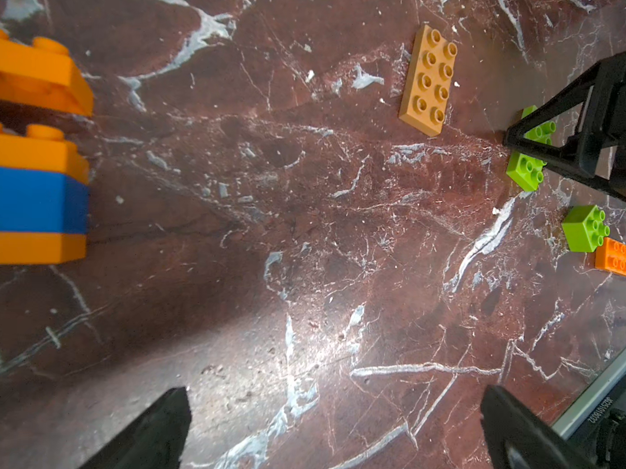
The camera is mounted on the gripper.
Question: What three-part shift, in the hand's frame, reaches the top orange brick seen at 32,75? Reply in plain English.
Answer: My fingers reach the top orange brick seen at 32,75 once I move 10.1 cm left, 8.5 cm up and 5.0 cm forward.

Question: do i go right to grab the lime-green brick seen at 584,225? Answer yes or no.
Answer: Yes

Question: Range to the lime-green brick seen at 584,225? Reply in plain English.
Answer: The lime-green brick seen at 584,225 sits 28.2 cm from the camera.

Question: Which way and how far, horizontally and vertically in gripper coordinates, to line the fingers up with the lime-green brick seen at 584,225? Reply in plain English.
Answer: The alignment correction needed for the lime-green brick seen at 584,225 in the gripper's own frame is 23.3 cm right and 3.7 cm down.

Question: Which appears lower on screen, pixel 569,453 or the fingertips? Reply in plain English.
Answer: Pixel 569,453 is lower in the picture.

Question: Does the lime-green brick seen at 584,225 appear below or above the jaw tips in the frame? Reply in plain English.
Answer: The lime-green brick seen at 584,225 appears above the jaw tips in the frame.

